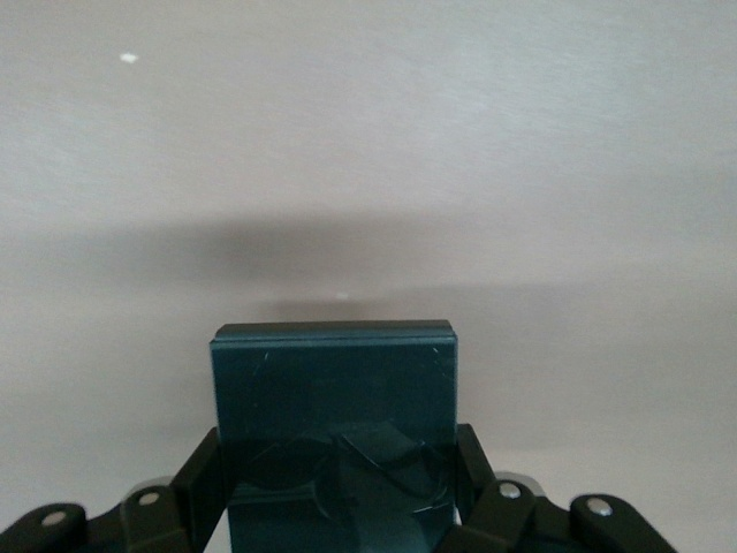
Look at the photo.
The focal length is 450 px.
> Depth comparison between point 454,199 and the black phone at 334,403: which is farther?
point 454,199
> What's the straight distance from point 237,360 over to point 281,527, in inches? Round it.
2
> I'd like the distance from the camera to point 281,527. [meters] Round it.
0.14
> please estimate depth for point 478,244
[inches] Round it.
8
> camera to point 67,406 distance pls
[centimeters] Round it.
22
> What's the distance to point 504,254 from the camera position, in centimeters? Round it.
20
